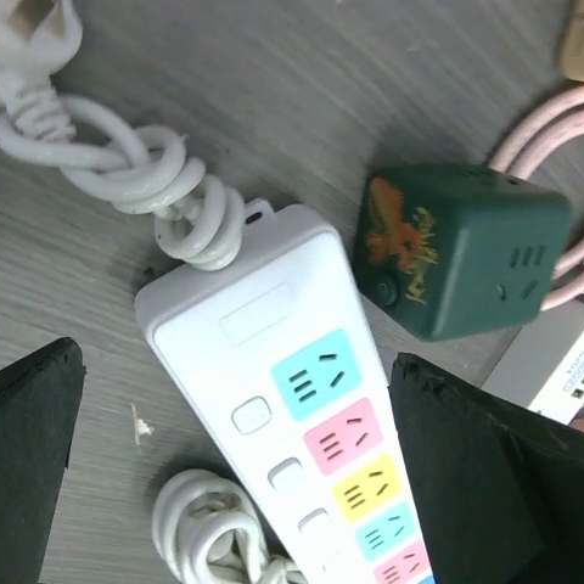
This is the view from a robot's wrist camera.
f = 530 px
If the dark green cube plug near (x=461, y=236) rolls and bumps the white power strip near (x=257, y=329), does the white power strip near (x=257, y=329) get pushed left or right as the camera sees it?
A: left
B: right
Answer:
A
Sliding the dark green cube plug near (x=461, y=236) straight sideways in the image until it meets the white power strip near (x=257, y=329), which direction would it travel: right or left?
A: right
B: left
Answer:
B
